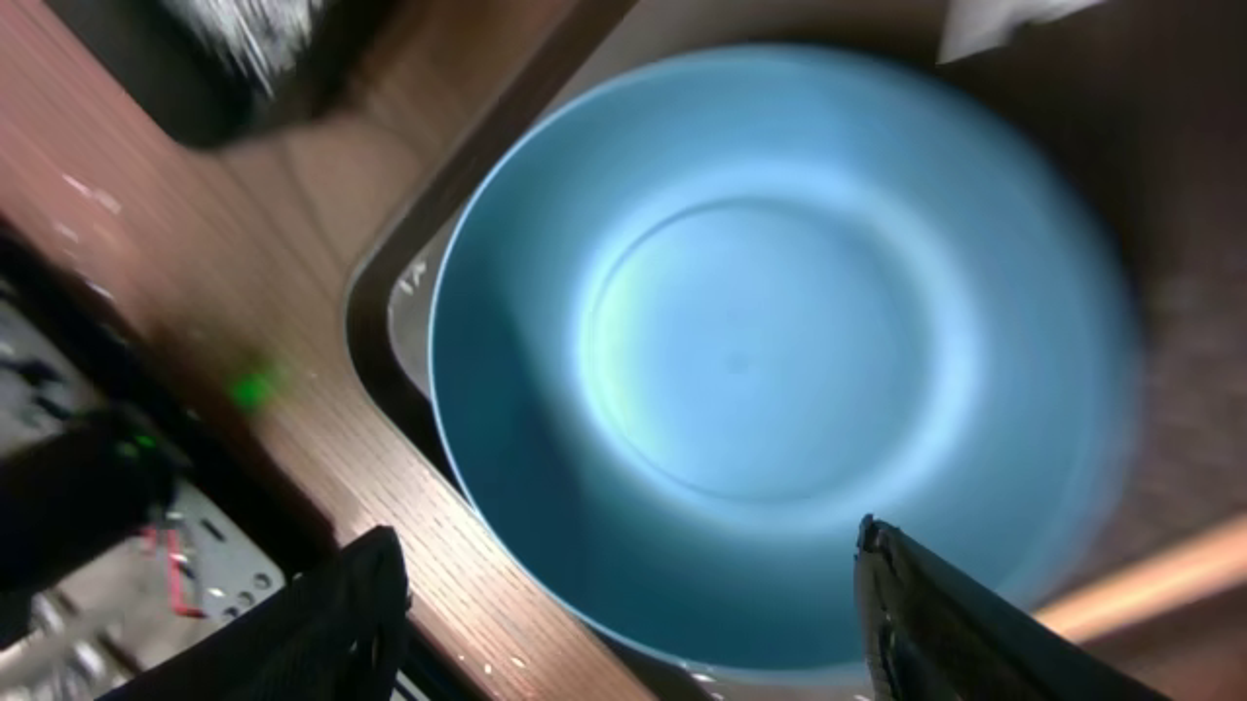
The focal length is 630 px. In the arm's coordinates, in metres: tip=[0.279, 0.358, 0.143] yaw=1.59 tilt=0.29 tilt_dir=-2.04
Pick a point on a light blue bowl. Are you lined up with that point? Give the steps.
Light blue bowl: at (786, 330)
Spot straight below the gripper: (722, 327)
Error right in the image ≈ 0.023 m
Error up in the image ≈ 0.001 m
Image right, in the arm's axes = (cos(yaw), sin(yaw)) = (cos(1.59), sin(1.59)) = (-0.019, 1.000)
Image up, in the arm's axes = (-sin(yaw), cos(yaw)) = (-1.000, -0.019)
Move = error right * image right + error up * image up = 0.023 * (-0.019, 1.000) + 0.001 * (-1.000, -0.019) = (-0.001, 0.023) m
Goal = tip + move = (0.279, 0.358) + (-0.001, 0.023) = (0.278, 0.381) m
Length of the move = sqrt((-0.001)^2 + 0.023^2) = 0.023 m
Lined up (within 0.02 m)? 0.023 >= 0.02, so no
